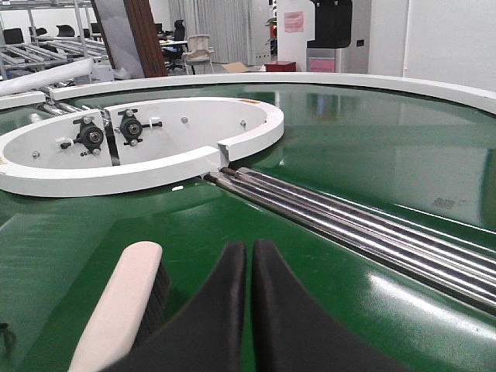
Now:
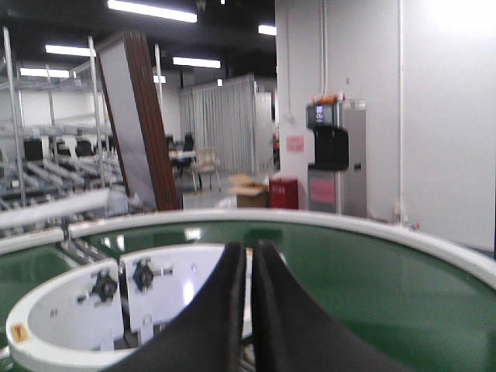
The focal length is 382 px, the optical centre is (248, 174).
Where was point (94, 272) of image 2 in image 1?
[77, 118]
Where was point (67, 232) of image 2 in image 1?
[49, 94]
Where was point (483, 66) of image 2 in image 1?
out of view
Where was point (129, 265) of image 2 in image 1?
[115, 114]
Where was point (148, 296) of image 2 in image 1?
[138, 148]
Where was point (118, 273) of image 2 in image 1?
[104, 123]
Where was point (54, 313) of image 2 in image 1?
[37, 156]
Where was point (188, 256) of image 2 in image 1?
[178, 107]
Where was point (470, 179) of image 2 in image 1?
[478, 52]
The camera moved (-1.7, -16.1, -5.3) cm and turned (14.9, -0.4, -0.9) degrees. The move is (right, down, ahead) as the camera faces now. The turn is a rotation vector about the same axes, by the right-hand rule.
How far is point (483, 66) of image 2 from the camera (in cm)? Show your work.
In image 1: out of view, so can't triangulate
Depth ≈ 314.4 cm
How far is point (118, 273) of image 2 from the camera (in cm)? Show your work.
In image 1: (104, 123)
Lens distortion: small
Without the rotation = (104, 123) rotated by (-14.9, 0.4, 0.9) degrees = (107, 221)
Disparity in y = 221 - 273 = -52 px
Pixels from centre = 221 - 174 = 47 px
Depth = (focal length · move down - pixels from centre · move ahead) / disparity = (382 · (-16.1) - 47 · (-5.3)) / (-52) = (-6150.2 - (-249.1)) / (-52) = -5901.1 / (-52) = 113.5 cm
